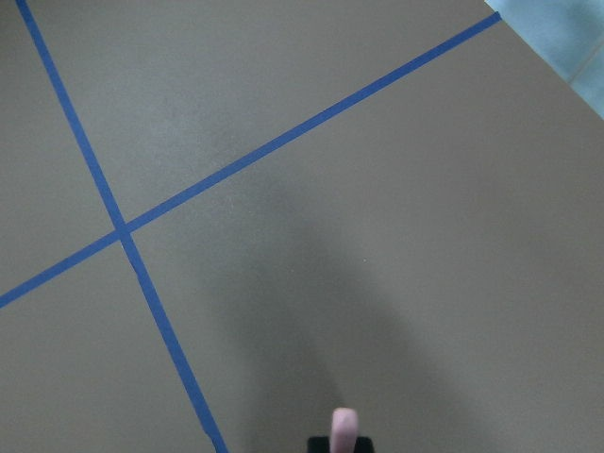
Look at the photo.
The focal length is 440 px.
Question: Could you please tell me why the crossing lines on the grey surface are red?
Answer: They're actually blue, not red.

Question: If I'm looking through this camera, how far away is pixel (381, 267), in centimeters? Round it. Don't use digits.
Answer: thirty-five centimetres

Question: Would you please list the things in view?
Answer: A grey surface, blue lines, a pale pinkish tip with dark parts beside it, and a light blue area.

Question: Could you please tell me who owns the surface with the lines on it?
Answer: Sorry, the photo can't show that.

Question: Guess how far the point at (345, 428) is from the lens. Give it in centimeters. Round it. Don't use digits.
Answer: seventeen centimetres

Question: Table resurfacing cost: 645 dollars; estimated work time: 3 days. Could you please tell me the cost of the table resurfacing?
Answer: The table resurfacing cost is 645 dollars.

